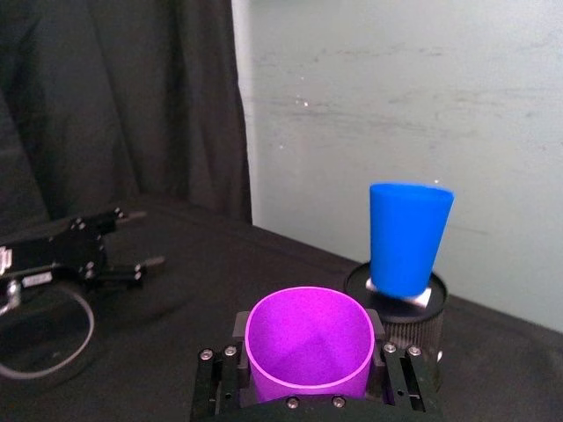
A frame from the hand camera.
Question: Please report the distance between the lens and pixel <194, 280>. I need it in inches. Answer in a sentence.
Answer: The distance between the lens and pixel <194, 280> is 19.4 in.

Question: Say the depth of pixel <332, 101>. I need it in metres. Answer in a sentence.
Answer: Relative to the camera, pixel <332, 101> sits at a depth of 0.781 m.

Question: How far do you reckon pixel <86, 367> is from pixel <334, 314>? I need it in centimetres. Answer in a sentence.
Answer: Taking depth into account, pixel <86, 367> and pixel <334, 314> are 31.7 cm apart.

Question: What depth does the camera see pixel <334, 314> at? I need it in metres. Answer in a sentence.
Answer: The distance between the lens and pixel <334, 314> is 0.160 m.

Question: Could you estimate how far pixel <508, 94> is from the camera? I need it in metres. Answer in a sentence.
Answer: Pixel <508, 94> sits 0.567 m from the camera.

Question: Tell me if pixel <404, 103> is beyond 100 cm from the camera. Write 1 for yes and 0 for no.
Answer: 0

